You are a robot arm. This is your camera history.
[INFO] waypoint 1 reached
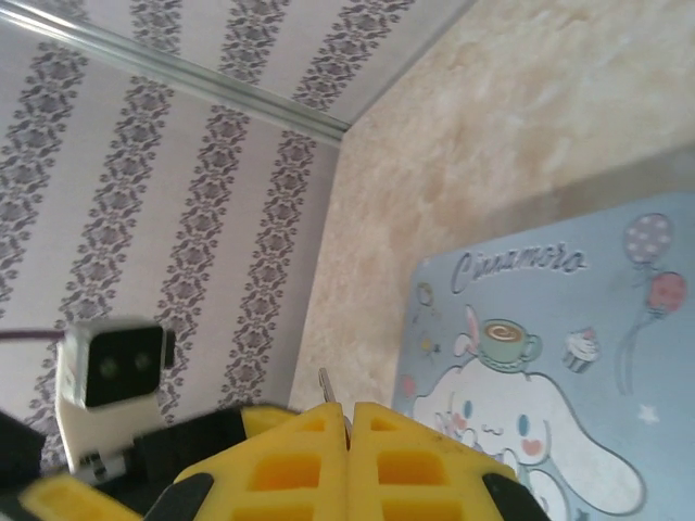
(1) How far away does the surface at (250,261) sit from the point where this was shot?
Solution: approx. 76.9 cm
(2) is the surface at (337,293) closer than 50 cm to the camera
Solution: nope
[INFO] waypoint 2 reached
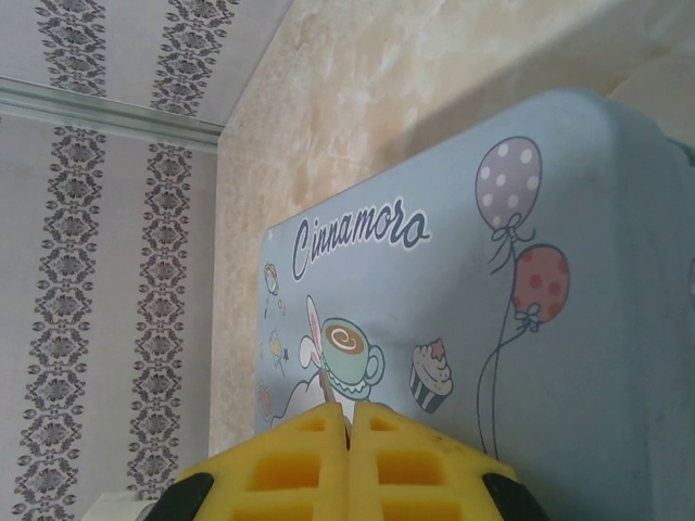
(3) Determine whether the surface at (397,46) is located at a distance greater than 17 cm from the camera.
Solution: yep
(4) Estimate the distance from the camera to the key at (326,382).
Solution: approx. 13.8 cm
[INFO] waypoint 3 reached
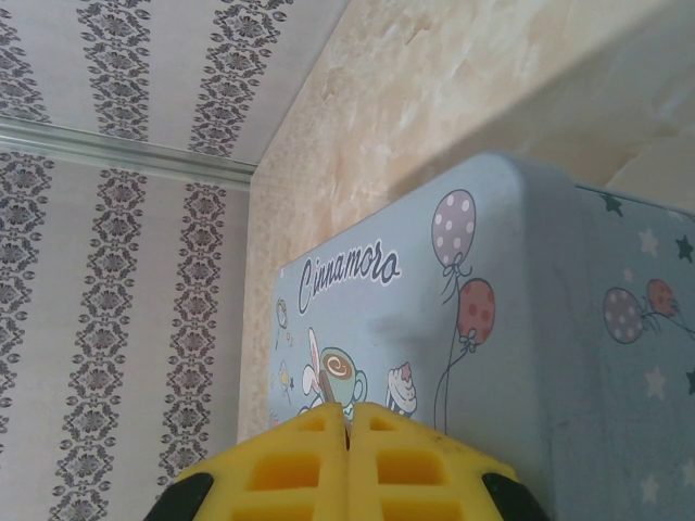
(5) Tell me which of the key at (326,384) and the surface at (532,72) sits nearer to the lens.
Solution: the key at (326,384)
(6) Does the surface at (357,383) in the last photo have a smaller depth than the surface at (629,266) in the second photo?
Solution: nope
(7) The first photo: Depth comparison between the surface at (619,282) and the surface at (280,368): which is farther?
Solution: the surface at (280,368)
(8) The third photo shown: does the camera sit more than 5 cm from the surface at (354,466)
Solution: yep
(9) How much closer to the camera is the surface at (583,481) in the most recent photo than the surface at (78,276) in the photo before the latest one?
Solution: 56.9 cm
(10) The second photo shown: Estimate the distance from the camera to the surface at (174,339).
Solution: approx. 68.6 cm
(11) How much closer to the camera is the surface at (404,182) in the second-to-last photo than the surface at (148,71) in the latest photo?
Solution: 42.8 cm
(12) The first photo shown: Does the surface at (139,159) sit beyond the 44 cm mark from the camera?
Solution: yep
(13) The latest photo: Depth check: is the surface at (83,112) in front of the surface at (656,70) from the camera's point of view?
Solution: nope
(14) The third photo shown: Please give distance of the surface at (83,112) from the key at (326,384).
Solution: approx. 66.3 cm
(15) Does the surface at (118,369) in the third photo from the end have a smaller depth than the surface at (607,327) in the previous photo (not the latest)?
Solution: nope
